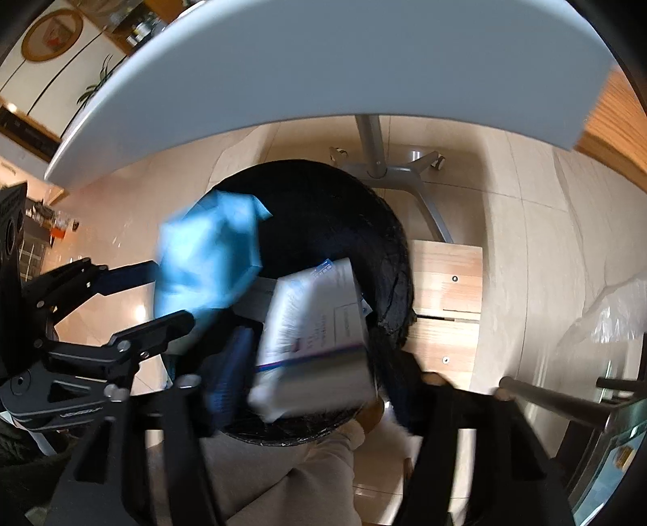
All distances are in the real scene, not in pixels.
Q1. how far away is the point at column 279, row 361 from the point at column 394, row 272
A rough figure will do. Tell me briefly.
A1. I'd say 10 centimetres.

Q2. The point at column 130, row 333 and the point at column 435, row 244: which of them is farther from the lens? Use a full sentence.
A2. The point at column 435, row 244 is the more distant one.

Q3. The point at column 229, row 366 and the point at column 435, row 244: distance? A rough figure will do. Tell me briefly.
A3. About 38 centimetres.

